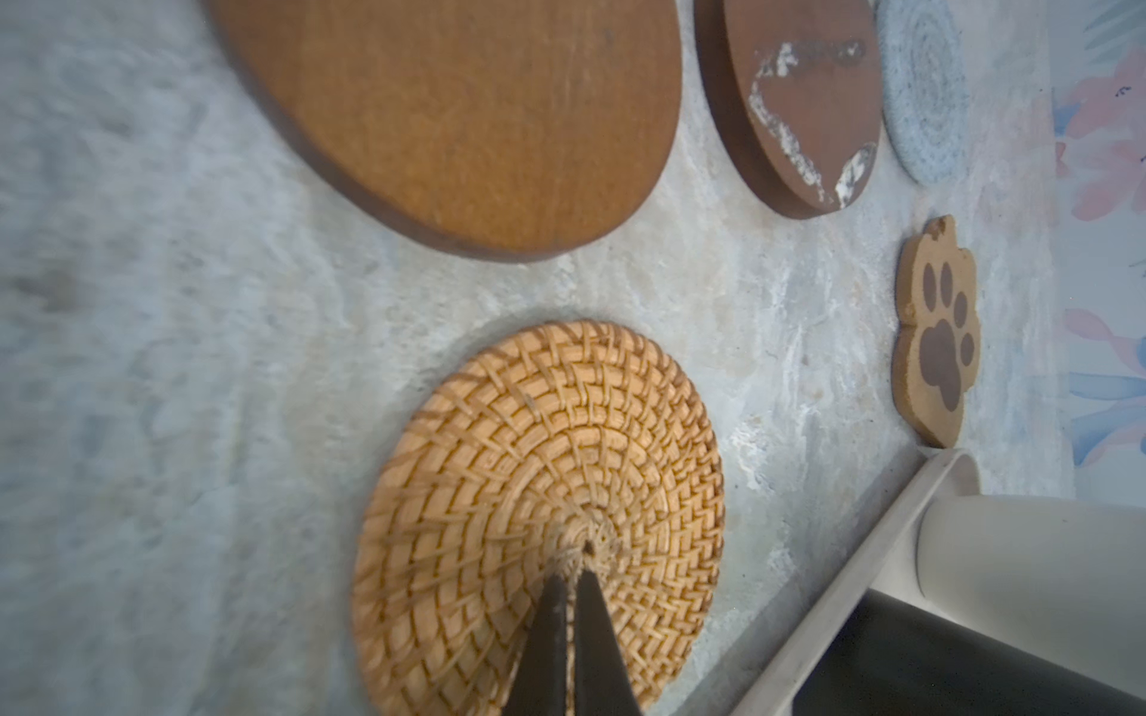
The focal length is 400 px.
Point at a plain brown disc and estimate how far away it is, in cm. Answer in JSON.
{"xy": [487, 120], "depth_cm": 8.3}
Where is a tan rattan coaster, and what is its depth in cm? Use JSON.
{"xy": [555, 466], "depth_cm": 9.8}
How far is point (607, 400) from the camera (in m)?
0.105
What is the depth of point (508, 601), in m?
0.091
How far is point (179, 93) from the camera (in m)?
0.067
